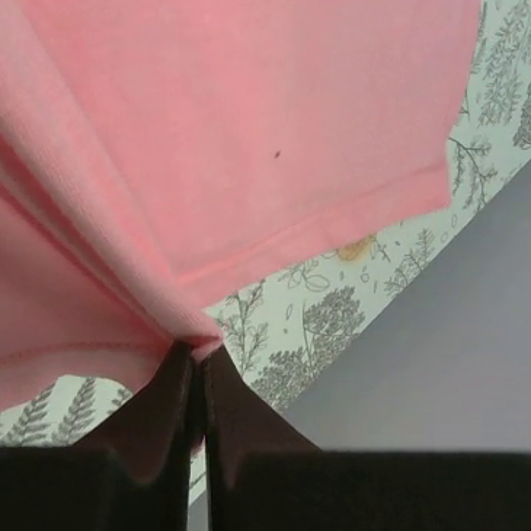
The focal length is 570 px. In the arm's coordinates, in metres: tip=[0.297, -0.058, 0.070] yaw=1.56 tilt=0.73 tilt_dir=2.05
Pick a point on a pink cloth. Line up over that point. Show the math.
Pink cloth: pixel (83, 106)
Going straight down, the gripper lands at: (91, 254)
Offset right in the image ≈ 0.002 m
Offset up in the image ≈ 0.048 m
Image right, in the arm's axes = (cos(yaw), sin(yaw)) = (cos(1.56), sin(1.56)) = (0.011, 1.000)
Image up, in the arm's axes = (-sin(yaw), cos(yaw)) = (-1.000, 0.011)
Move = offset right · image right + offset up · image up = 0.002 · (0.011, 1.000) + 0.048 · (-1.000, 0.011) = (-0.048, 0.003) m
Goal = tip + move = (0.297, -0.058) + (-0.048, 0.003) = (0.249, -0.055) m
Distance to move = √((-0.048)² + 0.003²) = 0.048 m
Lined up before the move (within 0.02 m)? 0.048 ≥ 0.02, so no
